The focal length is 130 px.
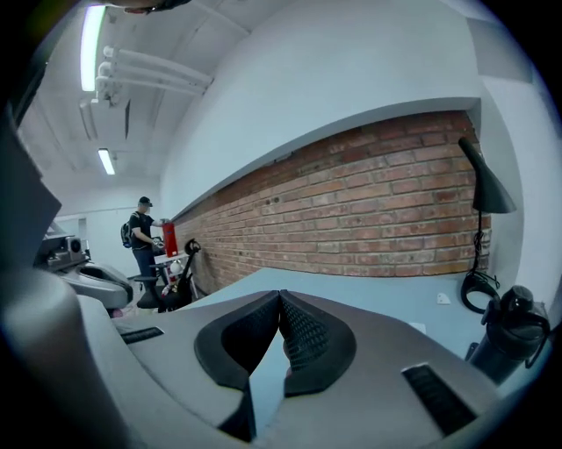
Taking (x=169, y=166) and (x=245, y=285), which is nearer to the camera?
(x=245, y=285)

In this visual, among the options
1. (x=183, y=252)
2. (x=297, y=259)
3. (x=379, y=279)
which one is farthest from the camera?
(x=183, y=252)

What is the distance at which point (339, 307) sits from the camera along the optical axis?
0.264 feet

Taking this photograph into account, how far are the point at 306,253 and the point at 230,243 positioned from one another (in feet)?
2.47

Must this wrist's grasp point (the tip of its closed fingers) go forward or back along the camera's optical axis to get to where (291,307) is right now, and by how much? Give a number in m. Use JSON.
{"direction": "back", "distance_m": 0.019}

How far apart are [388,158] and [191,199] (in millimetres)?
1713

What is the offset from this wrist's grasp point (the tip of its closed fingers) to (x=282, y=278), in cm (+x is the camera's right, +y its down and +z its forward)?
(1.5, 24.8, 59.1)

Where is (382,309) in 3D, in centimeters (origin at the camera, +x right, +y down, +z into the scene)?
(32.1, 27.0, 31.4)

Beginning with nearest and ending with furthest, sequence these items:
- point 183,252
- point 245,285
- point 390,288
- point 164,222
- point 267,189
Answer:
point 390,288 → point 245,285 → point 267,189 → point 164,222 → point 183,252

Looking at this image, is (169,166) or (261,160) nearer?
(261,160)

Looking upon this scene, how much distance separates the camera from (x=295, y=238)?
740 mm

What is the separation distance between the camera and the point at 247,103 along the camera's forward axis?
65.8 cm

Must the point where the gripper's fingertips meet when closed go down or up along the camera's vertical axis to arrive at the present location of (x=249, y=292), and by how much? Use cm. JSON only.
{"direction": "down", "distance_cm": 27.7}

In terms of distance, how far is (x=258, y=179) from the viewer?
0.85m

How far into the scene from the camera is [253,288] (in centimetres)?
62.8

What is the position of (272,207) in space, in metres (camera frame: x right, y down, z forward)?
(-0.051, -0.102, 0.812)

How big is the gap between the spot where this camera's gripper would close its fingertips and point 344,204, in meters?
0.56

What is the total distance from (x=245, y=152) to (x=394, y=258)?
3.053 feet

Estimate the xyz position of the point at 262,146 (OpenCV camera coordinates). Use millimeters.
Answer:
(-92, -404, 625)

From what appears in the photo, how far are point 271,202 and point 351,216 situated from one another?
467mm

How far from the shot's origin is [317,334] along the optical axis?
6.2 cm

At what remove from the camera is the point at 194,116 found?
1219 mm

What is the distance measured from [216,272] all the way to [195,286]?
4.823 ft

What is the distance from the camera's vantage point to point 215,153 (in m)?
0.92

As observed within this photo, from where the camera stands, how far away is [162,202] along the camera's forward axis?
9.391ft

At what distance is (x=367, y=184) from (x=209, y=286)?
218.5 centimetres

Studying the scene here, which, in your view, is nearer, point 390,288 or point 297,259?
point 390,288
